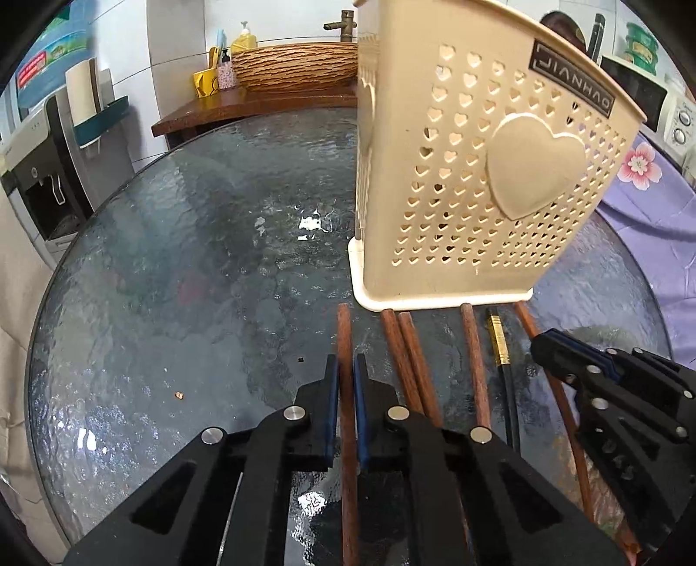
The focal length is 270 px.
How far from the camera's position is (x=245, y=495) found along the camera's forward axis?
44 mm

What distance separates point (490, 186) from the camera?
0.087 m

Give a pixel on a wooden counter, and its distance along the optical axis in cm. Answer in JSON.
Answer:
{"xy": [261, 105], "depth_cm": 50.3}

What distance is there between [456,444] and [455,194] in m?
0.088

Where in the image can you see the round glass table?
[196, 270]

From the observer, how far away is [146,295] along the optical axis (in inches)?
6.09

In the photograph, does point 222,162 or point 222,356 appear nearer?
point 222,356

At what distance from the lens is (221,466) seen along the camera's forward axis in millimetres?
56

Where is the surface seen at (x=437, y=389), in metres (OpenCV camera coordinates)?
(0.048, 0.050, 0.128)

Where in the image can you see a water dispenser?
[39,174]

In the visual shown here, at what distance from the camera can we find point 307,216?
0.686ft

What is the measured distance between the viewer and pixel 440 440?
0.065 meters

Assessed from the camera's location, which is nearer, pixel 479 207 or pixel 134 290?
pixel 479 207

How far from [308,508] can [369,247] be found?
12.5 centimetres

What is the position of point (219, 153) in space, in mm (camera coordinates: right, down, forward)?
(-171, -187, 294)

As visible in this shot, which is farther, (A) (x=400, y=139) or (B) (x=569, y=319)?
(B) (x=569, y=319)

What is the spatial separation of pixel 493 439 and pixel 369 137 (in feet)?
0.348

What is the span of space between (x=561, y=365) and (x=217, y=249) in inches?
9.27

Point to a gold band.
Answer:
(498, 344)

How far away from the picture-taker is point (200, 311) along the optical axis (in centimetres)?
15.0

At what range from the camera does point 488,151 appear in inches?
2.92

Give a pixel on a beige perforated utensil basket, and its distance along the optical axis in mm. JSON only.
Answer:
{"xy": [479, 174], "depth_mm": 83}
